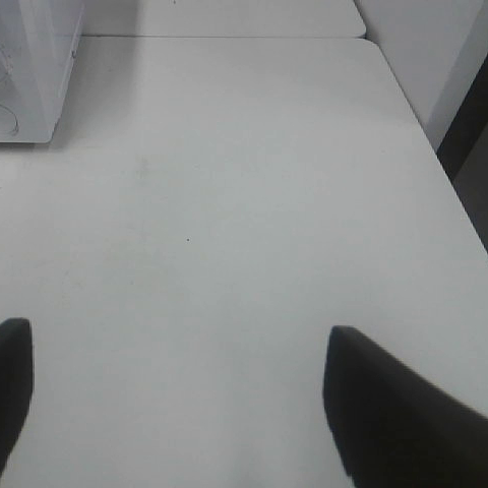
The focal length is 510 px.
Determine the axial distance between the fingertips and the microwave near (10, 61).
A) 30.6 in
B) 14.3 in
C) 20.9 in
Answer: B
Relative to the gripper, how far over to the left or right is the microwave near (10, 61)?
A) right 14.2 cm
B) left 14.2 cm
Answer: B
